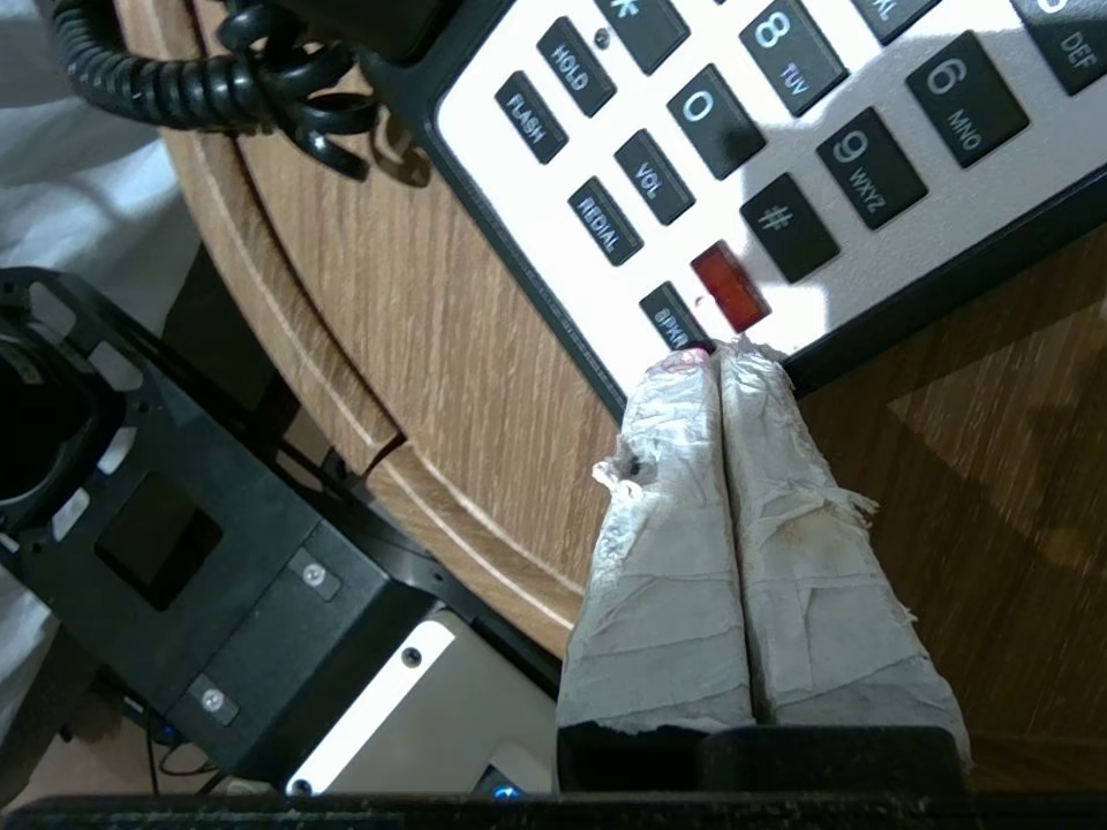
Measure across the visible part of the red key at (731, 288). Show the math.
True size ≈ 1.5 cm
Endpoints: (706, 250), (755, 323)
Size in the image = √((755 - 706)² + (323 - 250)²) = 88 px
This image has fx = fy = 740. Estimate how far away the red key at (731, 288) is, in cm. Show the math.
Depth = focal length · true size / size in the image = 740 · 1.5 / 88 = 12.6 cm
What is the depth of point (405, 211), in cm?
18.5
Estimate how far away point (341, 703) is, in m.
0.398
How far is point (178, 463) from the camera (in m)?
0.398
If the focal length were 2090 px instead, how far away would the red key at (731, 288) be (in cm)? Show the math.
Depth = focal length · true size / size in the image = 2090 · 1.5 / 88 = 35.6 cm
